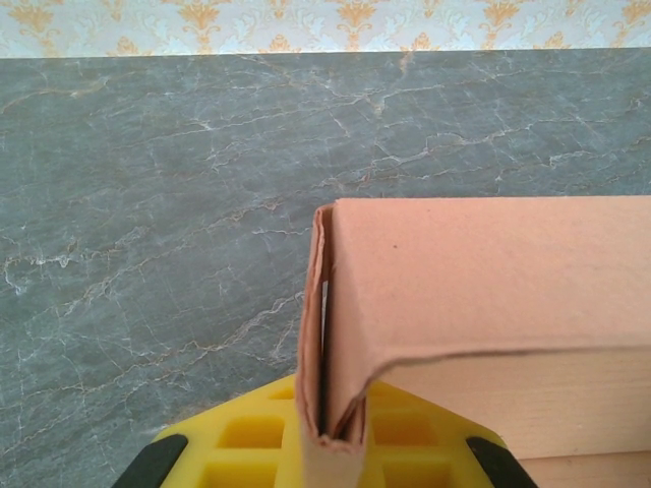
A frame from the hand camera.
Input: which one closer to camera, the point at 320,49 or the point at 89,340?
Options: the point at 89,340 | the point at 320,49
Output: the point at 89,340
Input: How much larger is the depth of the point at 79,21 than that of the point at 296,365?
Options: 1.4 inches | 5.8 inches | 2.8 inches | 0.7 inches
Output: 5.8 inches
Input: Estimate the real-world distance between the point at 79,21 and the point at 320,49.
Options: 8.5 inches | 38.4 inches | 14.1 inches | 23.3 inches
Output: 8.5 inches
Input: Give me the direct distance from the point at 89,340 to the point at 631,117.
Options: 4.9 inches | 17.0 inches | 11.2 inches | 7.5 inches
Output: 17.0 inches
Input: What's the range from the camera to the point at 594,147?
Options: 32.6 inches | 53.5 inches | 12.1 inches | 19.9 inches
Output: 12.1 inches
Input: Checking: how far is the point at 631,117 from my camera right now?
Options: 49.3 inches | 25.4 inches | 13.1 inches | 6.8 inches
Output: 13.1 inches
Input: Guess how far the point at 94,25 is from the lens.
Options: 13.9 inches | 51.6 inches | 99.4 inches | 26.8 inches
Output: 13.9 inches
